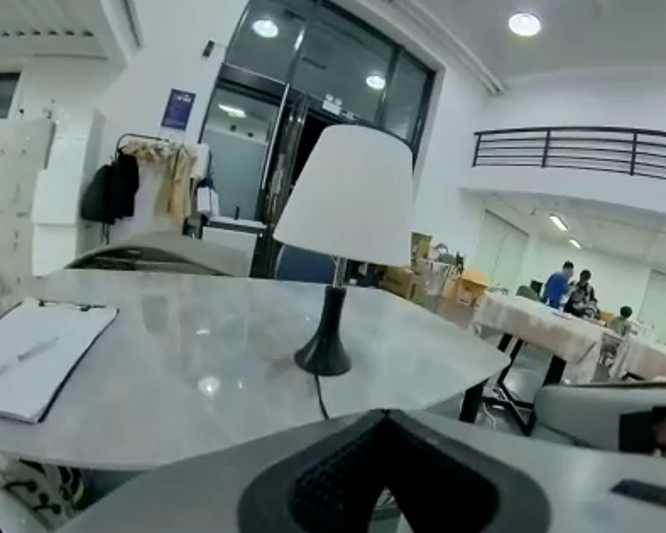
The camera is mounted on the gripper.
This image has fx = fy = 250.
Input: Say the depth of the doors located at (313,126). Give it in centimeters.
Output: 362.2 cm
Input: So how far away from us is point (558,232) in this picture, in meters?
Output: 4.515 m
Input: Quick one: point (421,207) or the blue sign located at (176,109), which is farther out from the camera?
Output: Point (421,207)
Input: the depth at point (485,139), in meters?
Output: 4.468 m
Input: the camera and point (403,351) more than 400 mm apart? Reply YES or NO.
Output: YES
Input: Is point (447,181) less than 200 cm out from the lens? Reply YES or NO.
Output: NO
